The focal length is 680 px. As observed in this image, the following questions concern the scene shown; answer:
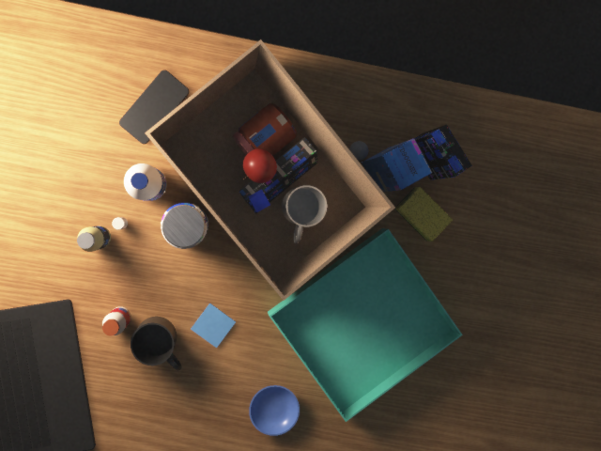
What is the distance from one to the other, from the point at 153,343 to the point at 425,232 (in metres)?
0.608

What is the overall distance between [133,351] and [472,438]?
0.748 m

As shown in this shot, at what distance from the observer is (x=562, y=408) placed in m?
1.500

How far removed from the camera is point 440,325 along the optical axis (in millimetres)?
1461

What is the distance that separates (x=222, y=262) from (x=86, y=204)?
29.9 centimetres

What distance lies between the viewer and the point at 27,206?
1.360 m

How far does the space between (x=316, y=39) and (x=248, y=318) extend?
3.670 feet

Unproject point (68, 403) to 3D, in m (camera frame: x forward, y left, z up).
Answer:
(1.368, 0.472, -0.361)

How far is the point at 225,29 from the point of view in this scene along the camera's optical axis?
2.157 metres

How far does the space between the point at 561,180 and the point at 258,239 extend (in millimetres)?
667

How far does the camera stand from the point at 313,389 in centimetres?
143.6

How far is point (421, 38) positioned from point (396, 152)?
1113 millimetres

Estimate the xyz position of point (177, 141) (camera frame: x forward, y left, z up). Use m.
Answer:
(1.387, 0.253, 0.172)

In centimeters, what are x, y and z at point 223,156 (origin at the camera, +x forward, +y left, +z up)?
(139.9, 16.0, 14.2)

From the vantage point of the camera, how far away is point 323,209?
53.29 inches

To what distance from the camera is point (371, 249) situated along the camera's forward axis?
1.439m

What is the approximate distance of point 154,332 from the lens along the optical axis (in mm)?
1391

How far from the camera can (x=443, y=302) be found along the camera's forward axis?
1463 mm
